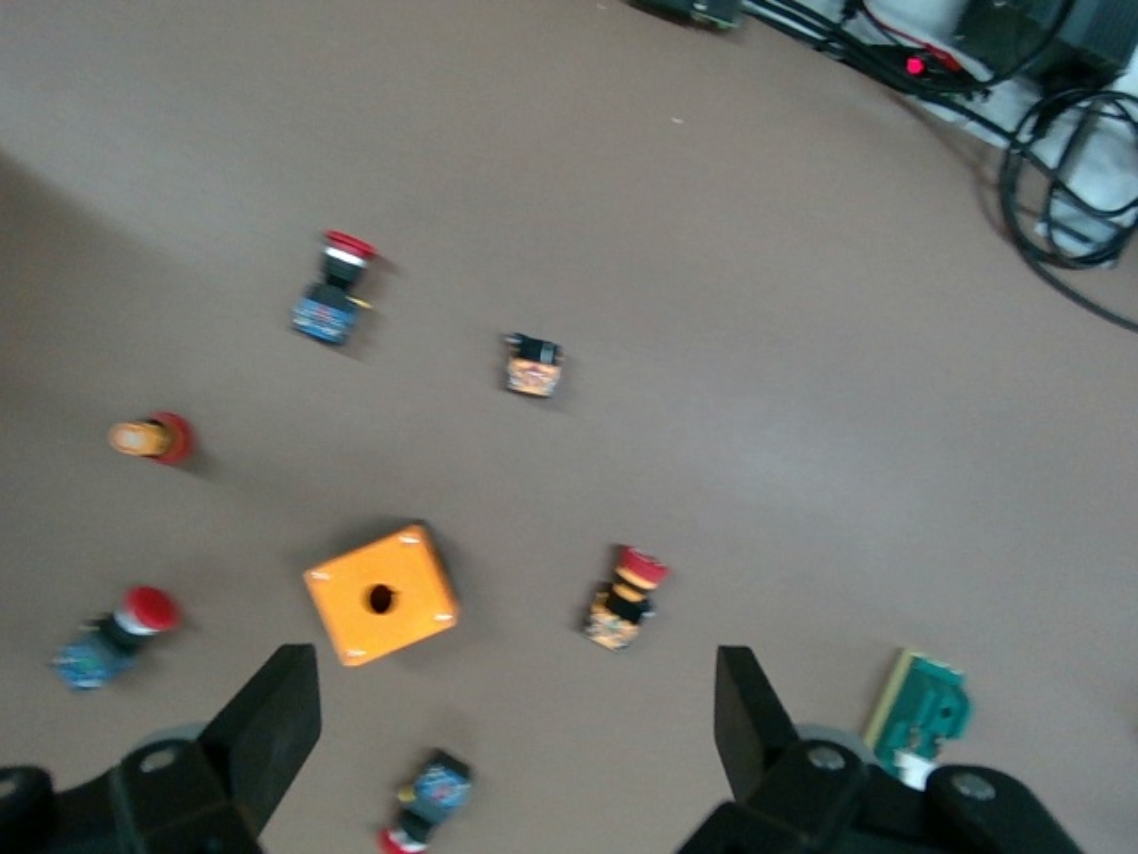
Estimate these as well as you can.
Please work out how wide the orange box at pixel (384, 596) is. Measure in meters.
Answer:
0.086
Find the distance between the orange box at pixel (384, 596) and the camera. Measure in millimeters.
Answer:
481
